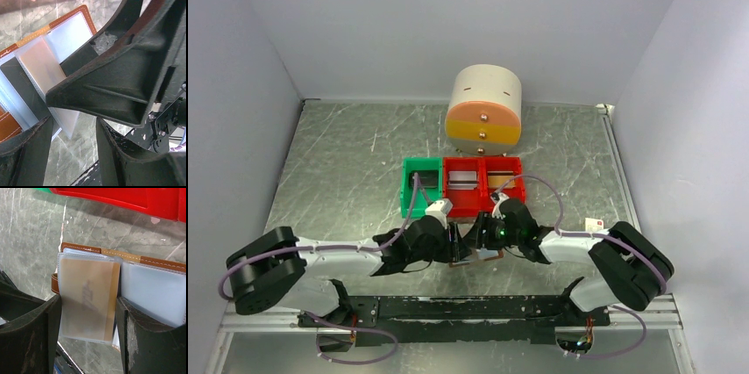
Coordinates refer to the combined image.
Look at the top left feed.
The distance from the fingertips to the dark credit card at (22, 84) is 61 mm.
